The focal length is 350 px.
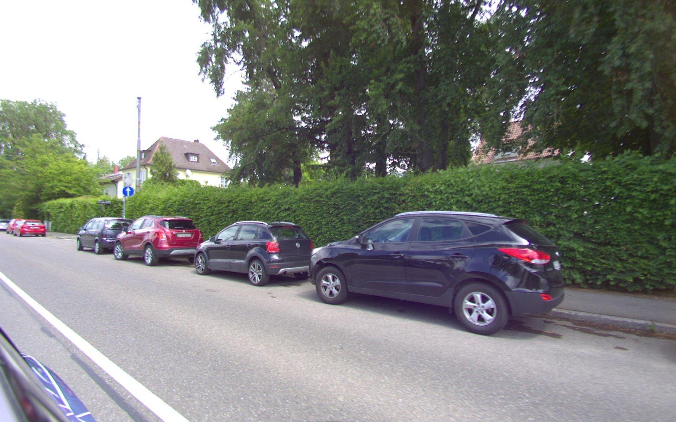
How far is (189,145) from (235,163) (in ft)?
82.1

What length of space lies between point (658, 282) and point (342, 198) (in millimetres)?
7552

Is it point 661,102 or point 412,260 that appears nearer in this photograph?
point 412,260

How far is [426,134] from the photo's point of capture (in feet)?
41.2

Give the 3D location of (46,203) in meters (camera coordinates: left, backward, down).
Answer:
(35.95, -44.11, -0.75)

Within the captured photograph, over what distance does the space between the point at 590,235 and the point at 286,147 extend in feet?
68.3

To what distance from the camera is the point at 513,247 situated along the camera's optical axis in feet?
14.9

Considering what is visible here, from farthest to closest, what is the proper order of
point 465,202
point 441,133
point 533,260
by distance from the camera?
point 441,133 → point 465,202 → point 533,260

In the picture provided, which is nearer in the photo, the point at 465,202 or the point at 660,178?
the point at 660,178

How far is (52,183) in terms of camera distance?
1700 inches

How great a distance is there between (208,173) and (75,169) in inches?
620

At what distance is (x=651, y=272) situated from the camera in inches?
254

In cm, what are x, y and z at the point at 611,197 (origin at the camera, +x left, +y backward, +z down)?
(-537, -678, -24)

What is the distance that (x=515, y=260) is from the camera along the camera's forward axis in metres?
4.49

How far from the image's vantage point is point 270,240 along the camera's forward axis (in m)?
8.05

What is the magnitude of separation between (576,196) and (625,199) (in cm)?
78

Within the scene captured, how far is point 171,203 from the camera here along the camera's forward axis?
60.3ft

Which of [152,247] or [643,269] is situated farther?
[152,247]

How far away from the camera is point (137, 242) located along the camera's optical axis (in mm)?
12204

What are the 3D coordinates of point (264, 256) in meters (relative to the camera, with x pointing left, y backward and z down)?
(1.56, -7.97, 1.03)

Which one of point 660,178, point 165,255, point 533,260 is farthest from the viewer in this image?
point 165,255

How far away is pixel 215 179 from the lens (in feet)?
153

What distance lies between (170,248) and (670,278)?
41.1ft
